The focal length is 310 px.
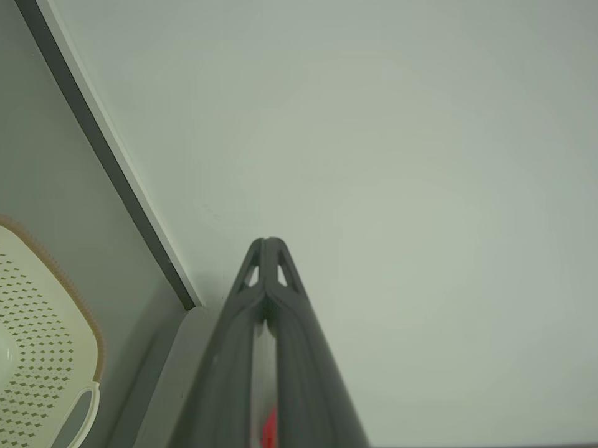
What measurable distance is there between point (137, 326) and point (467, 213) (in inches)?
31.31

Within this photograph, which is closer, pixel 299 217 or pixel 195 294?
pixel 299 217

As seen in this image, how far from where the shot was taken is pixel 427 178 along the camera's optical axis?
65.3 cm

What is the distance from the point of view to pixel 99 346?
415 mm

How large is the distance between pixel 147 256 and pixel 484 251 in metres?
0.801

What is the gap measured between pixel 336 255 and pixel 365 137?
29.2cm

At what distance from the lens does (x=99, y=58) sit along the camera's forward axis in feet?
1.702

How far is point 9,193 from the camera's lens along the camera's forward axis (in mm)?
428

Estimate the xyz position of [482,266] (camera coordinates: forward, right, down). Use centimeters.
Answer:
(68.3, 39.8, 9.2)

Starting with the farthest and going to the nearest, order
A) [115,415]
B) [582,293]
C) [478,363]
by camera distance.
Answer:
[478,363] → [582,293] → [115,415]

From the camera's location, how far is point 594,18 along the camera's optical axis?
49.5cm

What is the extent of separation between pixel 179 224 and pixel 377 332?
60.1 cm

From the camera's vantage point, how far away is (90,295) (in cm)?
56.2

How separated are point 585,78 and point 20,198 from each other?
97.5 centimetres

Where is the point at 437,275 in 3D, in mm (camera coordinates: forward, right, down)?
(722, 322, 120)

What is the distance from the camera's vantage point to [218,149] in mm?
616

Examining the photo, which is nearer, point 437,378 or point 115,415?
point 115,415

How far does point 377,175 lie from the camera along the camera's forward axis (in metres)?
0.652

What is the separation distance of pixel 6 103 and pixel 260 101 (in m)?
0.431

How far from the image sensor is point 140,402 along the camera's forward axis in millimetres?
612

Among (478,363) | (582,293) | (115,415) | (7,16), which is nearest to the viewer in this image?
(7,16)

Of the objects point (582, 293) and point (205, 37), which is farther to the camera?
point (582, 293)

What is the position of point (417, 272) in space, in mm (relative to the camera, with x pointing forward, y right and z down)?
(745, 286, 118)
